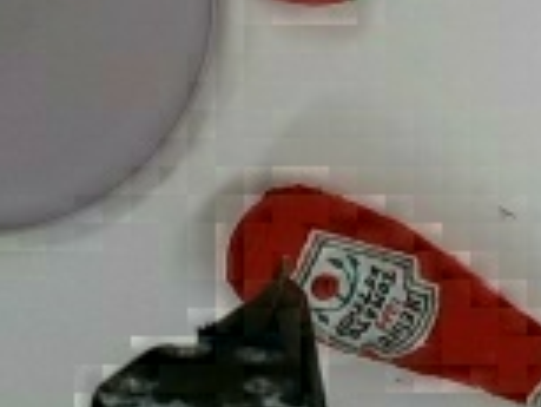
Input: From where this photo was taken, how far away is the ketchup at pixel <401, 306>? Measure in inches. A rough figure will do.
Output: 21 inches.
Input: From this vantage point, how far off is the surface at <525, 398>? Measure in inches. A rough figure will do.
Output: 22 inches.
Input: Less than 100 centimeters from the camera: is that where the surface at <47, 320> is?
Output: Yes.
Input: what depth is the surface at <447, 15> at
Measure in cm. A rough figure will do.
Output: 56 centimeters.
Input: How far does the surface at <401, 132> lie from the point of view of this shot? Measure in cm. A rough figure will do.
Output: 56 centimeters.
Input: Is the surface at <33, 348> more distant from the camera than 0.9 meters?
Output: No.
